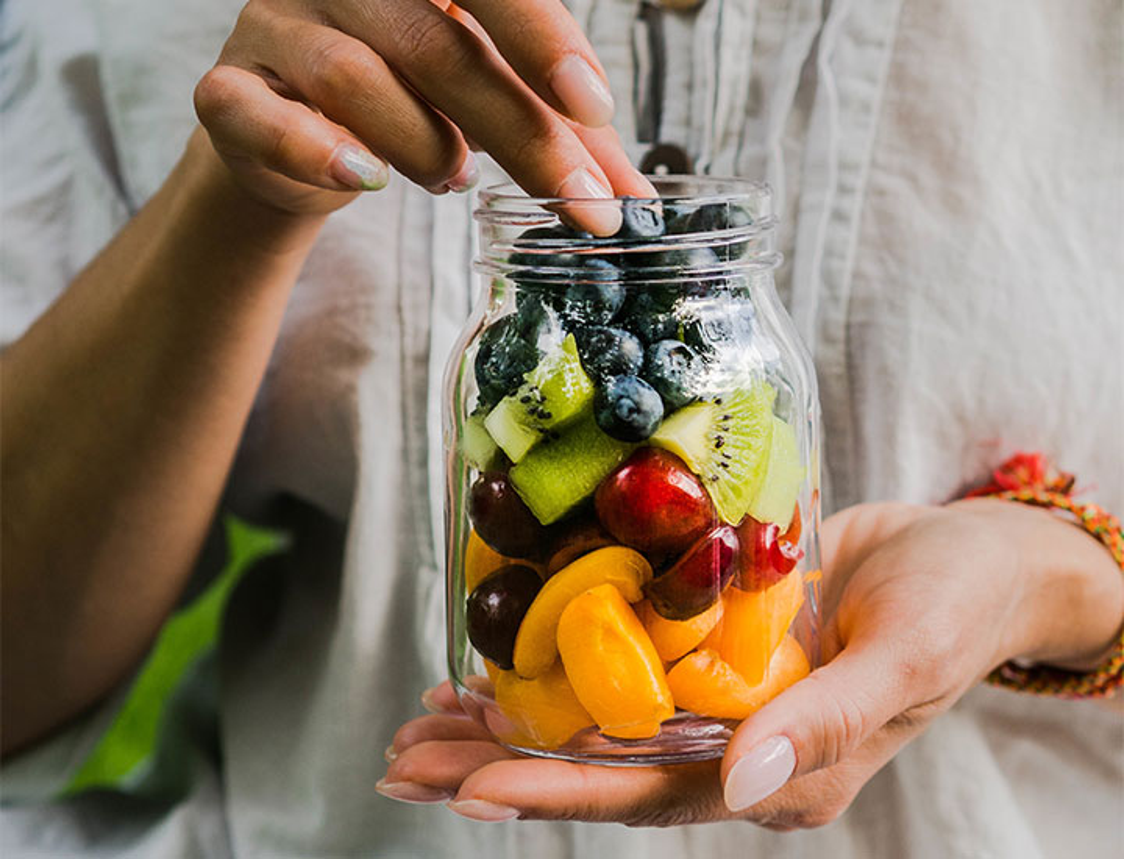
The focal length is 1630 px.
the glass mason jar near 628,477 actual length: 13.2 cm
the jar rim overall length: 7.1 cm
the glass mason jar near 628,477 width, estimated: 8.2 cm
